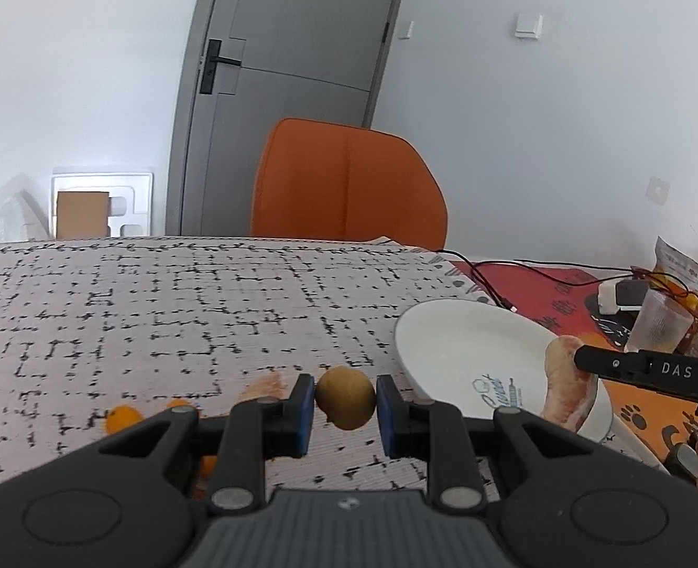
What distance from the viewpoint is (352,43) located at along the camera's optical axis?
1510 mm

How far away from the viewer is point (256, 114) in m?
1.503

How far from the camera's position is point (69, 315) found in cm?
27.4

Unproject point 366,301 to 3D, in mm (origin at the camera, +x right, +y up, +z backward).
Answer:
(19, -18, -416)

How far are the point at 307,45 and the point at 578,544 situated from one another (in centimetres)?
176.4

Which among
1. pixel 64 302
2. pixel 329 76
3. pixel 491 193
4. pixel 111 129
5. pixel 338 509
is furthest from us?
pixel 329 76

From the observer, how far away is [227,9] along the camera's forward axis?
1224mm

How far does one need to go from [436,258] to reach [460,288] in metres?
0.092

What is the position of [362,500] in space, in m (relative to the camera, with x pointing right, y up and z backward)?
(0.002, -0.036, -0.058)

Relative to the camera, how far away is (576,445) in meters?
0.072

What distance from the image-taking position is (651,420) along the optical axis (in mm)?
325

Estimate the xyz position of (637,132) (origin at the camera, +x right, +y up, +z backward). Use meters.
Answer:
(0.666, 0.353, -0.668)

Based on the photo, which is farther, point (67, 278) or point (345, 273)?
point (345, 273)

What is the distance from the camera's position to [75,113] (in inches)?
45.93

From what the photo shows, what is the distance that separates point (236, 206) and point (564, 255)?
1.320 m

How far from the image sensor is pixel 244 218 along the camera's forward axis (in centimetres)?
168.9

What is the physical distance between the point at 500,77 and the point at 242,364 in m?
1.174

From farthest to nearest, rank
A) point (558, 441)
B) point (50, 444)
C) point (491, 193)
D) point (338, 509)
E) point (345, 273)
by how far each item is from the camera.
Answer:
point (491, 193) → point (345, 273) → point (50, 444) → point (558, 441) → point (338, 509)

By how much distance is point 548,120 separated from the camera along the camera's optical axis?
2.957 feet

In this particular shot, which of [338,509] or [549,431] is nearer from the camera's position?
[338,509]

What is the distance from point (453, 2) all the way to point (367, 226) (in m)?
1.057

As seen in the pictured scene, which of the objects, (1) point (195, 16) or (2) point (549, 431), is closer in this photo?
(2) point (549, 431)

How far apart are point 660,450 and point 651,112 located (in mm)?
753
